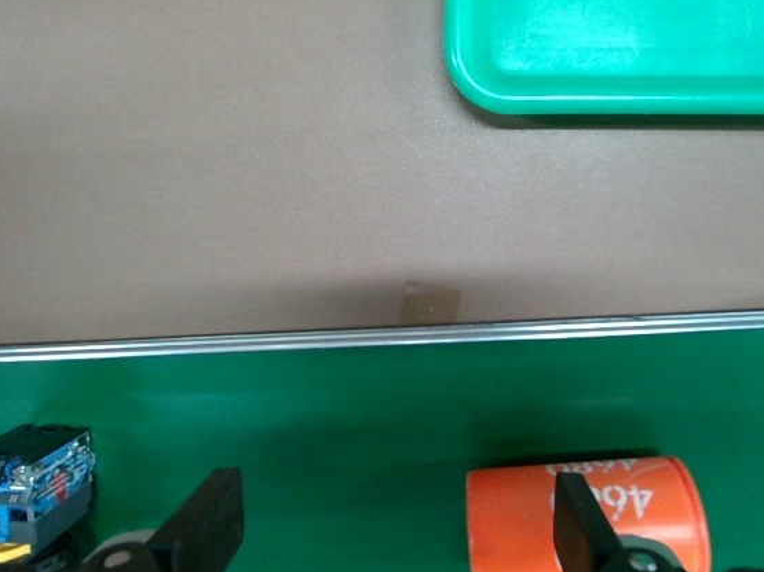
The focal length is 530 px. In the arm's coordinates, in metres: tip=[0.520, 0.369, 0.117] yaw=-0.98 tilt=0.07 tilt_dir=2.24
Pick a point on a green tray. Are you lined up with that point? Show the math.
Green tray: pixel (555, 36)
Going straight down, the gripper lands at: (420, 422)
Error right in the picture ≈ 0.062 m
Error up in the picture ≈ 0.169 m
Picture right, in the arm's axes = (cos(yaw), sin(yaw)) = (cos(-0.98), sin(-0.98)) = (0.557, -0.830)
Picture up, in the arm's axes = (-sin(yaw), cos(yaw)) = (0.830, 0.557)
Move = error right × picture right + error up × picture up = 0.062 × (0.557, -0.830) + 0.169 × (0.830, 0.557) = (0.175, 0.043) m
Goal = tip + move = (0.520, 0.369) + (0.175, 0.043) = (0.695, 0.412) m
Length of the move = √(0.175² + 0.043²) = 0.180 m
Lined up (within 0.02 m)? 0.180 ≥ 0.02, so no
